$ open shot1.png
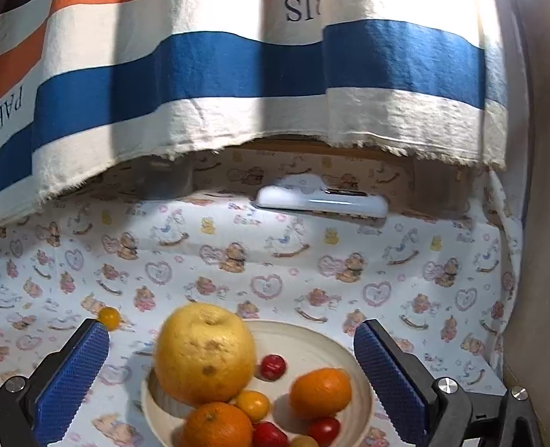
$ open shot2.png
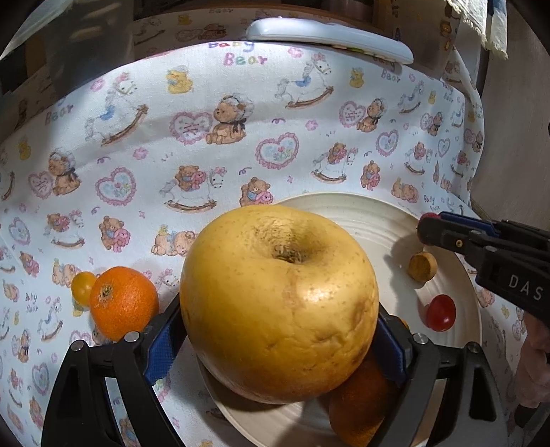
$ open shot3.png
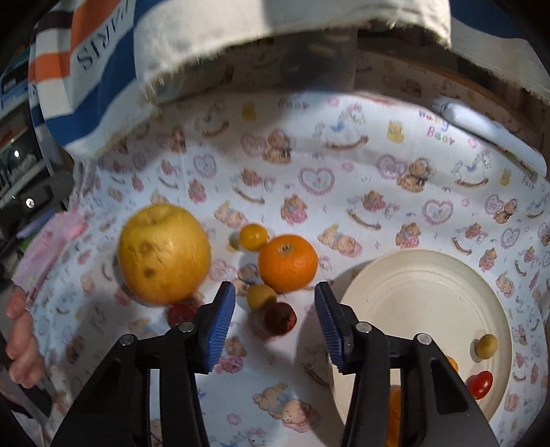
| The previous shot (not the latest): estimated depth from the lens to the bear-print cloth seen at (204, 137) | 5 inches |
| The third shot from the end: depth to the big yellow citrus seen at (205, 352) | 8 inches |
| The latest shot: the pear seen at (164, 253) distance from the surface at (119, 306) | 4 inches |
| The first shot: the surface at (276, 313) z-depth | 13 inches |
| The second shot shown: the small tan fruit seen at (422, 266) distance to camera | 5 inches |
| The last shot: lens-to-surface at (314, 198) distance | 9 inches |
